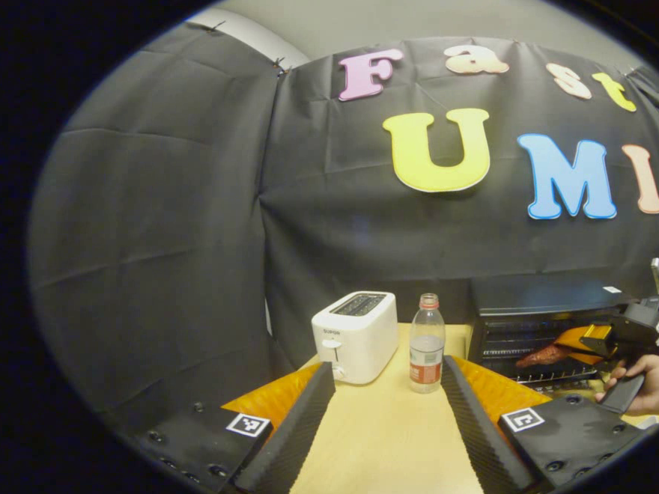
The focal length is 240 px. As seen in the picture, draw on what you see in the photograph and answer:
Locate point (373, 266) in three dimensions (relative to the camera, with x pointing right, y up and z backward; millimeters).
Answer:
(141, -70, -762)

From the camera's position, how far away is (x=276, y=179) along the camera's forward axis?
91.1 cm

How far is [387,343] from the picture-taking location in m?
0.50

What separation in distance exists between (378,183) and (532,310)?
0.61 metres

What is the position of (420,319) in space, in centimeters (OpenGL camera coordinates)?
(15.0, -14.1, -36.5)

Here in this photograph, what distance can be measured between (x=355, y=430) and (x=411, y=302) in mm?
500

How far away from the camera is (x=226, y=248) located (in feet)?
2.44

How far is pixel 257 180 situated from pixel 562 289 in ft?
3.40

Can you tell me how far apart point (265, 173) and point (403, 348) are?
0.88m

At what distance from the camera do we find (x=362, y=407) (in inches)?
14.28

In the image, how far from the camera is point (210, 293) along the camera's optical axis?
67.8 cm

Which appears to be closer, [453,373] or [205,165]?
[453,373]

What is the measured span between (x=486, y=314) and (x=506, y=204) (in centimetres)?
45.8

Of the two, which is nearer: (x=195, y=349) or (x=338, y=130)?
(x=195, y=349)

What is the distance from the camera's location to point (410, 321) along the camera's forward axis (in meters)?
0.72

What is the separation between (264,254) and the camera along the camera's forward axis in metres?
0.90

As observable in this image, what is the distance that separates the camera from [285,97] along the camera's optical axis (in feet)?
2.96

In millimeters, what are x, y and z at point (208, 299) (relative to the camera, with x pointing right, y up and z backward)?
(-387, -174, -668)

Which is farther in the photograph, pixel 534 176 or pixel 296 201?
pixel 296 201

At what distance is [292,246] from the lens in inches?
35.21

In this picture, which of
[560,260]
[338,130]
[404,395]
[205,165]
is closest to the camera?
[404,395]

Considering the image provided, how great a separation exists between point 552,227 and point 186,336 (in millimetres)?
1162

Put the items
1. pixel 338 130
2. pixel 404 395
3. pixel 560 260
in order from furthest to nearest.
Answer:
pixel 338 130 > pixel 560 260 > pixel 404 395
